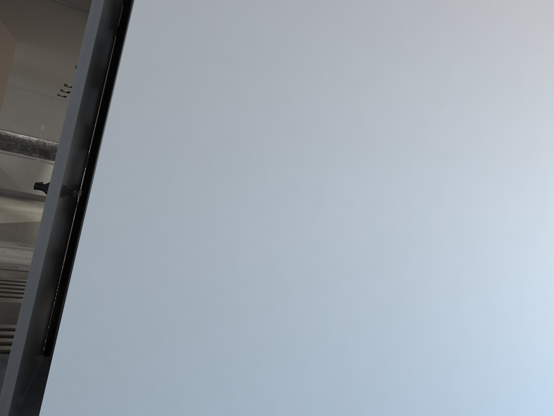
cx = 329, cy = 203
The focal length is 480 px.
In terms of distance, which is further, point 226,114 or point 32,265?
point 32,265

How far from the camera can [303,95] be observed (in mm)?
1561

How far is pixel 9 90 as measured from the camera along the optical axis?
11136 millimetres

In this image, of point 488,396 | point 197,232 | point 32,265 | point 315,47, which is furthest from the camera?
point 488,396

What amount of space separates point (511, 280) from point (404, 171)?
70 centimetres

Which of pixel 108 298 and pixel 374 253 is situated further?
pixel 374 253

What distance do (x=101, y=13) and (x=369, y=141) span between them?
116 centimetres

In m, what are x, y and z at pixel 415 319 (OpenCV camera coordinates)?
(0.33, 0.44, 1.80)

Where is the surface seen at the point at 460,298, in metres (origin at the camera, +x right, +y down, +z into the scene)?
(0.52, 0.38, 1.88)

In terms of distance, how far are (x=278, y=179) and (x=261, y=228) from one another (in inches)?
6.6

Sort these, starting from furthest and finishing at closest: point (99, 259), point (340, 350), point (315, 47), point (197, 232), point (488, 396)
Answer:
point (488, 396)
point (340, 350)
point (315, 47)
point (197, 232)
point (99, 259)

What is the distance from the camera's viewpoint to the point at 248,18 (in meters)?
1.47

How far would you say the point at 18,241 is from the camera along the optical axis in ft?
19.0

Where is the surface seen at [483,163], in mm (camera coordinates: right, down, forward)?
(613, -158, 1887)

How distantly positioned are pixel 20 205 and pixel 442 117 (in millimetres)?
10322

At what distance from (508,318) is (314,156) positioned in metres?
1.10

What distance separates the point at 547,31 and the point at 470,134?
1.94 ft

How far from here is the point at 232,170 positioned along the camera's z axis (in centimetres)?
148

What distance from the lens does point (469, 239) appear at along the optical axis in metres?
1.88

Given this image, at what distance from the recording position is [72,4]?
4.38 metres

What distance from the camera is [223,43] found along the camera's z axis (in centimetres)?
145

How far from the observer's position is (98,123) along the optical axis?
268 centimetres

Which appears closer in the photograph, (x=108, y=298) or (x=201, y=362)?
(x=108, y=298)
